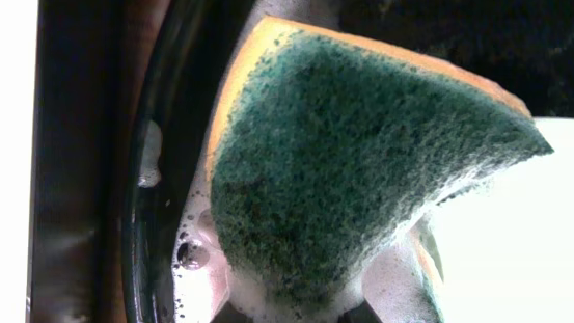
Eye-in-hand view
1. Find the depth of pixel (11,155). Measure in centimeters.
7.9 cm
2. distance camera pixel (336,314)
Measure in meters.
0.068 m
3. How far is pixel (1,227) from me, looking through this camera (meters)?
0.083 m
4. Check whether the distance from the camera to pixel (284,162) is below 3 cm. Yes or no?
no
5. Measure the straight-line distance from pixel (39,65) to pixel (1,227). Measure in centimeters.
4.1 cm
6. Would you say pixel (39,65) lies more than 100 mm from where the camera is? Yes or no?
no
